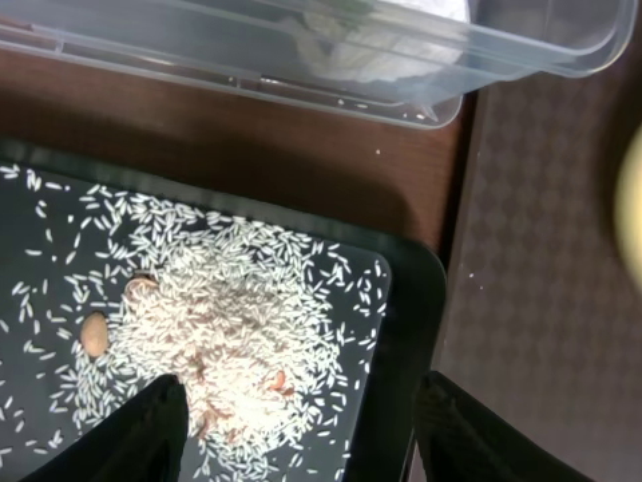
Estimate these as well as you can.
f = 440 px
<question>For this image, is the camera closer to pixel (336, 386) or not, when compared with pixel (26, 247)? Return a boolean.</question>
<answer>False</answer>
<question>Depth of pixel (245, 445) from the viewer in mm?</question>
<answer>227 millimeters.</answer>
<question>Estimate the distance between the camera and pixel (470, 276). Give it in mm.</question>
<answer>259 millimeters.</answer>
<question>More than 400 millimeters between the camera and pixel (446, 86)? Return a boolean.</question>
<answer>False</answer>
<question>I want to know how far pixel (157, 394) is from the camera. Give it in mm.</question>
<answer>85 millimeters.</answer>
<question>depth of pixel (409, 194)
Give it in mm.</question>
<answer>247 millimeters.</answer>
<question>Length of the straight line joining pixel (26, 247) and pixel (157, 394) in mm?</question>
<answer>151 millimeters.</answer>
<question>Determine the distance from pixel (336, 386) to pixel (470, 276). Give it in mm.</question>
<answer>100 millimeters.</answer>
